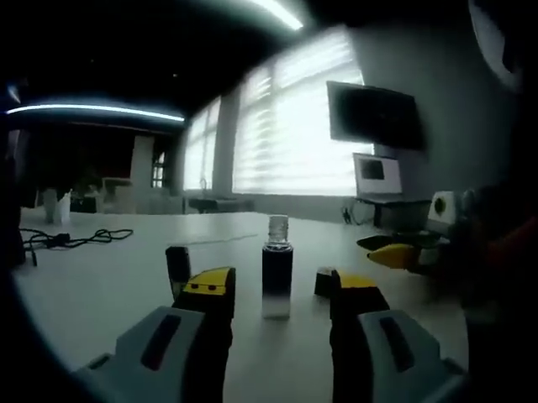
How much is the width of the cosmetic bottle? Answer in millimetres. No need to be exact. Tell me briefly.
Answer: Just about 29 mm.
Need the farther of the cap and the cosmetic bottle from the camera. Tell me briefly.
Answer: I'd go with the cap.
